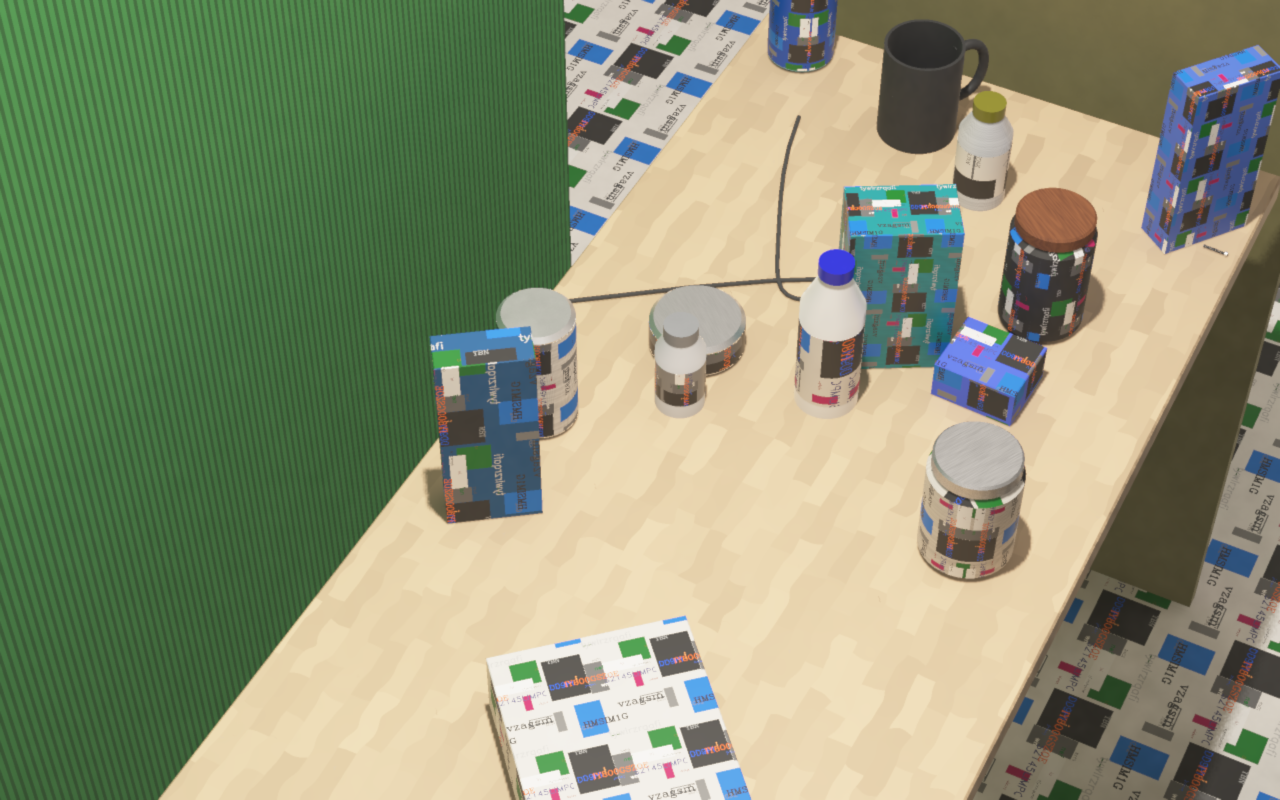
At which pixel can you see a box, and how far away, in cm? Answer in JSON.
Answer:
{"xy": [488, 423], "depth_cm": 191.8}

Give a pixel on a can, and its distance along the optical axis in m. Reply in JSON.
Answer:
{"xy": [711, 318], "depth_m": 2.113}

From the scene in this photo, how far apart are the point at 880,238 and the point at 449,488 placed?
0.410 m

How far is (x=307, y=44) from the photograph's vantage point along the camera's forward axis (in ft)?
6.990

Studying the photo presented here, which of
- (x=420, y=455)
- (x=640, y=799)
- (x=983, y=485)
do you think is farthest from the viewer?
(x=420, y=455)

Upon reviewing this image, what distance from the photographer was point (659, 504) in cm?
201.5

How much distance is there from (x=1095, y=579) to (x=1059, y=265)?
934 millimetres

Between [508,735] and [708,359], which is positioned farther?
[708,359]

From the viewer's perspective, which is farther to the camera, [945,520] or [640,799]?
[945,520]

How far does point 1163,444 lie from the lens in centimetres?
272.8

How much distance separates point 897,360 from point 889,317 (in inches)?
2.15

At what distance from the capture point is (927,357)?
2111 millimetres

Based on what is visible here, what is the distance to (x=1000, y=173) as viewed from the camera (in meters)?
2.229

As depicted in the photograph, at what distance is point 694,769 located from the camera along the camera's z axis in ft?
5.788

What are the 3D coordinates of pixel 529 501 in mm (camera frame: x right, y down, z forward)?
(-91, 83, 1994)

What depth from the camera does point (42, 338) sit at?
1911 millimetres

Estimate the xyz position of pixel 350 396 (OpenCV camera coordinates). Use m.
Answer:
(-0.294, -0.004, 2.460)

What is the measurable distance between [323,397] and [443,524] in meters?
0.445

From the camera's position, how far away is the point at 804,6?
2.330 metres
